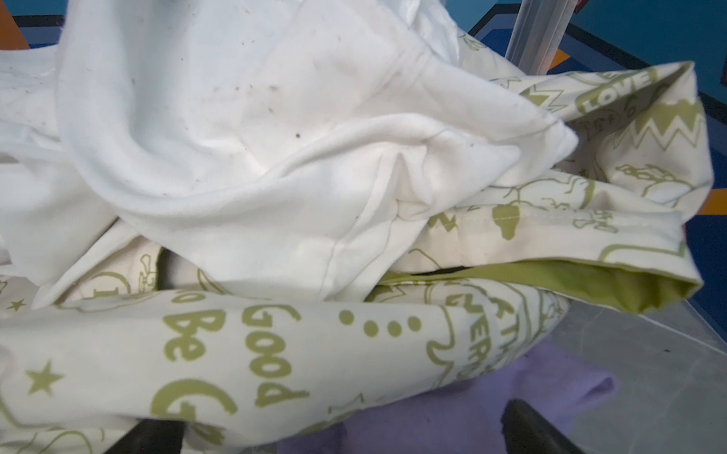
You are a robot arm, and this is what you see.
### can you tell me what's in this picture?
a pile of crumpled fabric, with plain white material on top, white material with green doodles and words, and a bit of purple underneath, on a grey surface.

### Seen from the camera, which is farther off, the spot at pixel (682, 307) or the spot seen at (241, 101)?
spot at pixel (682, 307)

### Find the distance between the spot seen at (241, 101) and the spot at pixel (701, 301). Answer in centimetres. Digits only.
37.1

### Tell me the distance from the camera to the spot at pixel (243, 241). Answer in centimetres. Digits only.
11.0

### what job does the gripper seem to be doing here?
probably picking up or sorting laundry

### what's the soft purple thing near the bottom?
a piece of purple fabric

